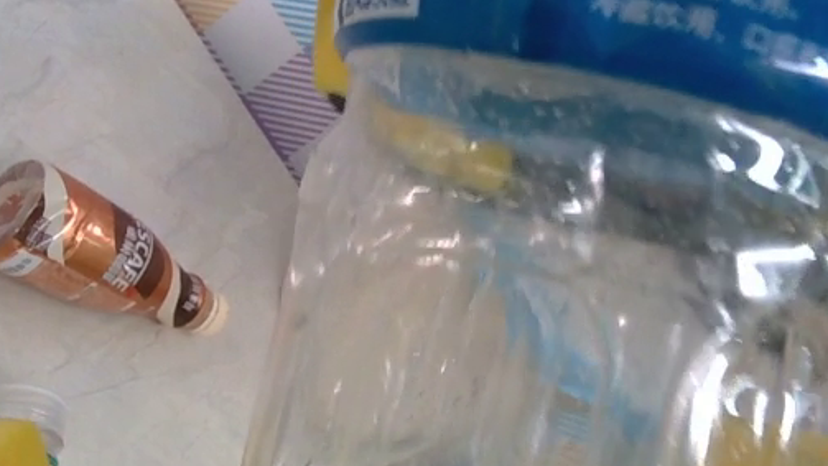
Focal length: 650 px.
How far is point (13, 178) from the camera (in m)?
0.329
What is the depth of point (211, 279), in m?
0.491
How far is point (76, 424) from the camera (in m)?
0.334
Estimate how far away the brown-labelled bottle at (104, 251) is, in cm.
36.0
